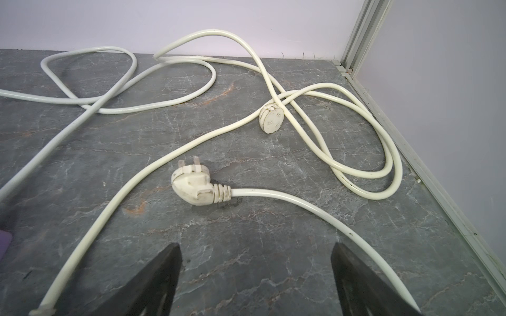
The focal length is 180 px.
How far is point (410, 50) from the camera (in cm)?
29.3
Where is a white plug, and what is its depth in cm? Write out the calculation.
Pixel: (194, 188)
Edges: (178, 167), (216, 202)
Size in pixels = sqrt((216 - 178)**2 + (202 - 167)**2) = 52 px
Physical size ~ 4.5 cm
Distance from the camera = focal length * physical size / size in pixels = 180 * 4.5 / 52 = 15.6 cm
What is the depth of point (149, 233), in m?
0.155
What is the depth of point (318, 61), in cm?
38.3
